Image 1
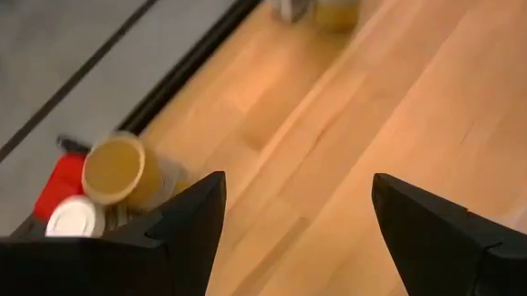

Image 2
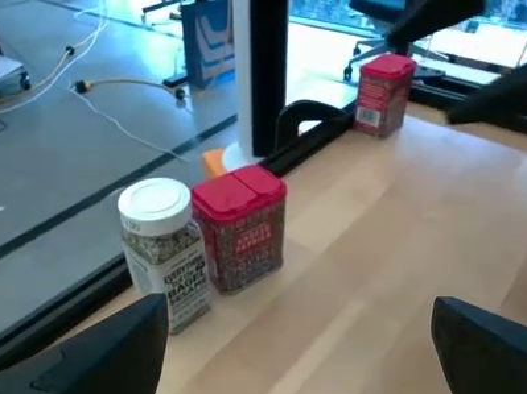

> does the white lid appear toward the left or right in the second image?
left
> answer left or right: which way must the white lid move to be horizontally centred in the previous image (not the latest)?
right
